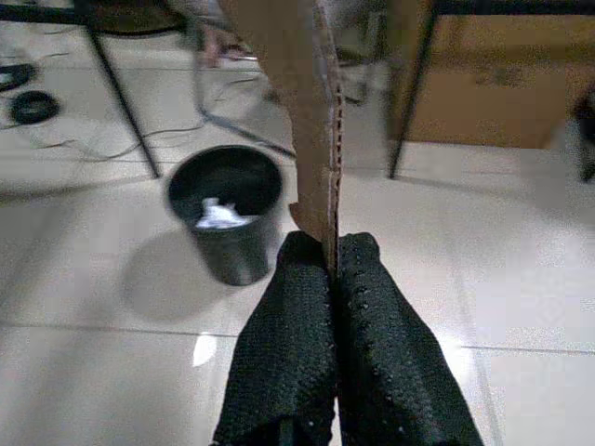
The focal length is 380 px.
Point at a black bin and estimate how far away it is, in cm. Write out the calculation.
Location: (238, 176)
Edge pixels: (202, 152), (270, 262)
Size in the image = sqrt((270 - 202)^2 + (262 - 152)^2) = 129 px
Actual size: about 28.5 cm
Depth = focal length * actual size / size in the image = 380 * 28.5 / 129 = 84.0 cm
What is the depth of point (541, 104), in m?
1.035
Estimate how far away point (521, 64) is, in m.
0.945
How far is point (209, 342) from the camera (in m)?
0.820
